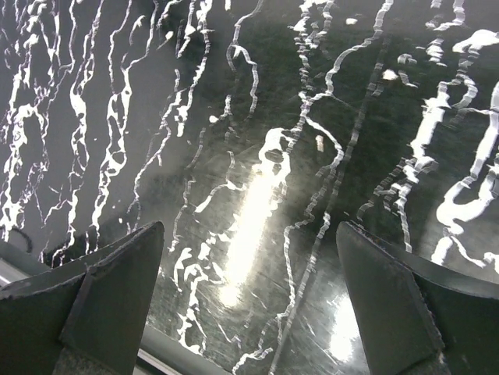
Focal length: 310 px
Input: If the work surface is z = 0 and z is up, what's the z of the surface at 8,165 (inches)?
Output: ~0.0 inches
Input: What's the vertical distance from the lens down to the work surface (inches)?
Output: ~8.9 inches
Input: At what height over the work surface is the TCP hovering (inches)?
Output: ~3.5 inches
